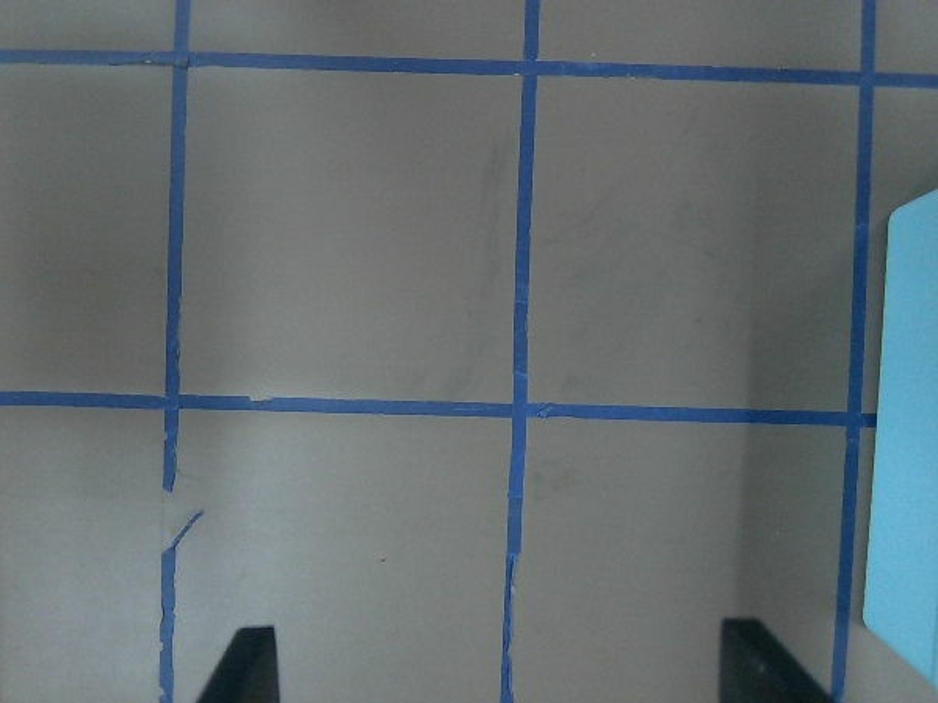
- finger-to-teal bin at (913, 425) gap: 16.9 inches
